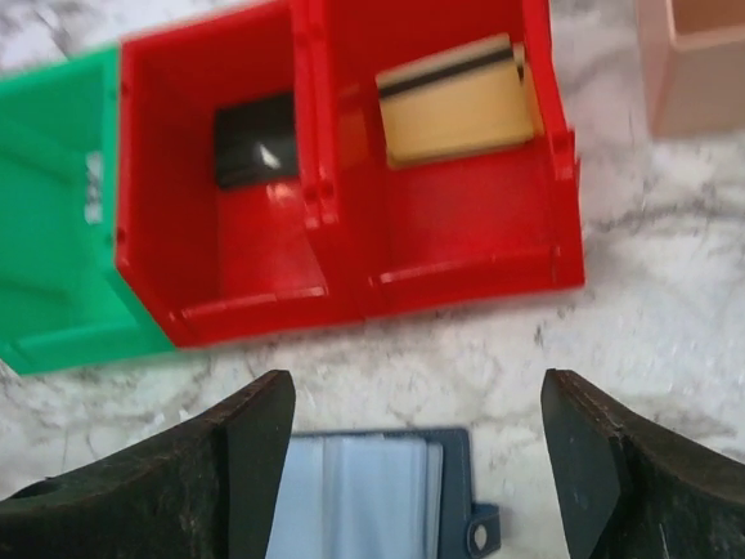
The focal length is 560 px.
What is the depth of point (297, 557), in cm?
31.7
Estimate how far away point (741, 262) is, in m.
0.295
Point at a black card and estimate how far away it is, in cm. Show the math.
Location: (255, 139)
Edge pixels: (247, 101), (262, 182)
Apparent size = √((262 − 247)² + (182 − 101)²) = 82 px
Physical size ≈ 5.6 cm
Depth = focal length × physical size / apparent size = 560 × 5.6 / 82 = 38.2 cm
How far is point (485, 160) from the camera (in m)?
0.337
